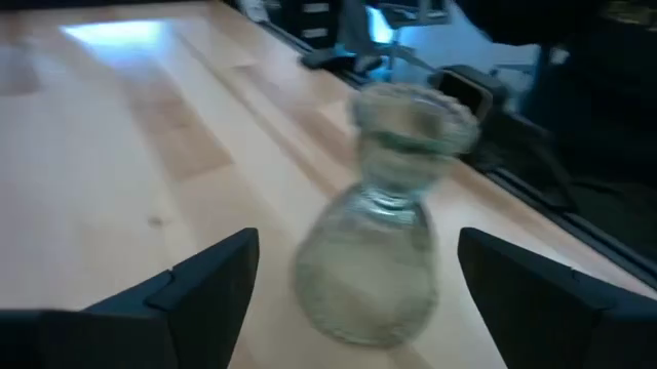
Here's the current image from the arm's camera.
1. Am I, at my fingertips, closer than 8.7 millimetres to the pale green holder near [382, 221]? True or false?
false
